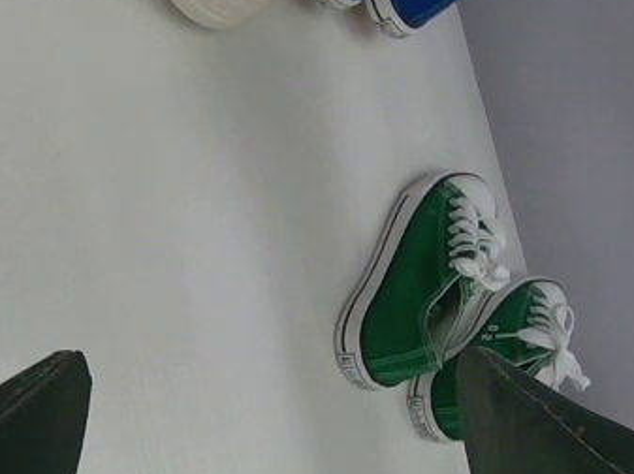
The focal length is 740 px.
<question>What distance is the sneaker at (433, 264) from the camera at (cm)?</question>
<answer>Somewhere near 57.9 centimetres.</answer>
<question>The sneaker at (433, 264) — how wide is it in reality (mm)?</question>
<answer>About 86 millimetres, judging by the image.</answer>
